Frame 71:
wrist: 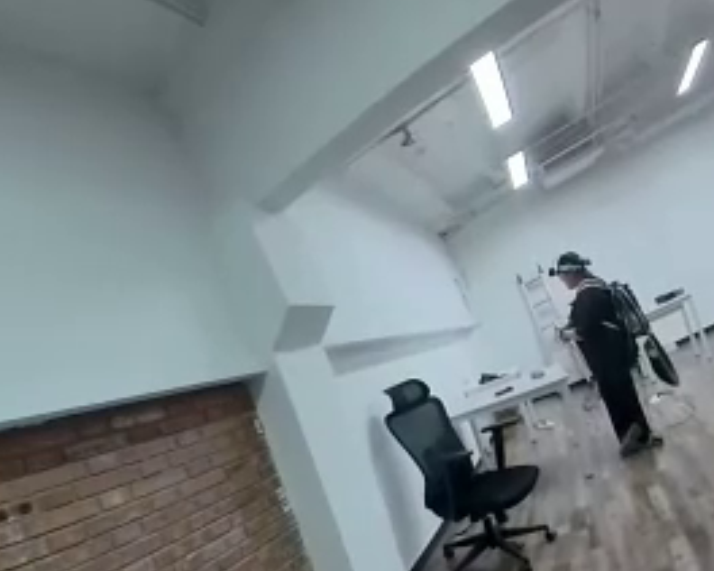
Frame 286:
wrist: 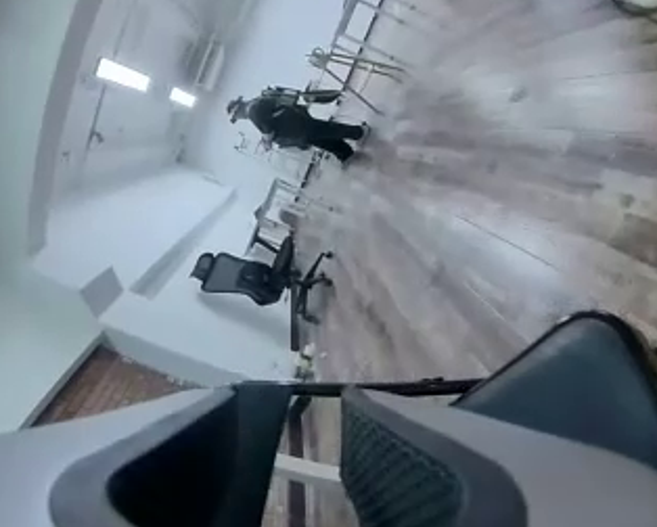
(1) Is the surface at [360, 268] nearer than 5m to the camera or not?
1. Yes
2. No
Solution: 1. Yes
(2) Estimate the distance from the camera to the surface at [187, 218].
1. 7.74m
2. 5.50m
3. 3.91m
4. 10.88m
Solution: 3. 3.91m
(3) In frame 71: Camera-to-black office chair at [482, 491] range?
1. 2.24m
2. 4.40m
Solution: 1. 2.24m
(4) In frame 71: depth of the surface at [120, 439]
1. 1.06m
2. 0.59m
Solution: 1. 1.06m
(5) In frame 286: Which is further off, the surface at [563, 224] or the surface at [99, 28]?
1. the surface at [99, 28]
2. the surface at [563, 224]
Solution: 1. the surface at [99, 28]
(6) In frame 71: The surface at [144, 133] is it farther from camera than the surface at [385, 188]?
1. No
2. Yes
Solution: 1. No
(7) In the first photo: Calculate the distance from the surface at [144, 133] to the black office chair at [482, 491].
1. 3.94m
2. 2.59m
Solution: 2. 2.59m
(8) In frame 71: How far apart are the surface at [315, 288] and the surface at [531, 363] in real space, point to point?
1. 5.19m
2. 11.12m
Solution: 1. 5.19m
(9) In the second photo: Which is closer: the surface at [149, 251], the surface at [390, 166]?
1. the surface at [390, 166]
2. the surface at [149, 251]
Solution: 1. the surface at [390, 166]
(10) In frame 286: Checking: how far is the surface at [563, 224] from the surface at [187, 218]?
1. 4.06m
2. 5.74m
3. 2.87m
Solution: 1. 4.06m
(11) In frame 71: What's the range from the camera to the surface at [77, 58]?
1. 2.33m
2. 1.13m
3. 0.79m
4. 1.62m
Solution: 4. 1.62m
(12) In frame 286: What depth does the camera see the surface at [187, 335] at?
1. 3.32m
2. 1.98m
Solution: 2. 1.98m
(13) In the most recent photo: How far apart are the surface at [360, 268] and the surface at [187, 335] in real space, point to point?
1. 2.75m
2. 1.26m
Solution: 2. 1.26m
